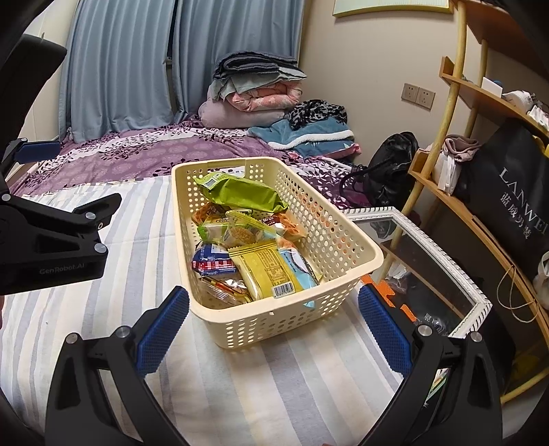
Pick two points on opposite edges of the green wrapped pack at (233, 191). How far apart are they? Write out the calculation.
True size ≈ 15.9 cm
Edges: (193, 179), (288, 208)
Size in the image = √((288 − 193)² + (208 − 179)²) = 99 px
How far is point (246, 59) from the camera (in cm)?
90.8
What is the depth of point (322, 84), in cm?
118.6
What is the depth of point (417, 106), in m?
0.639
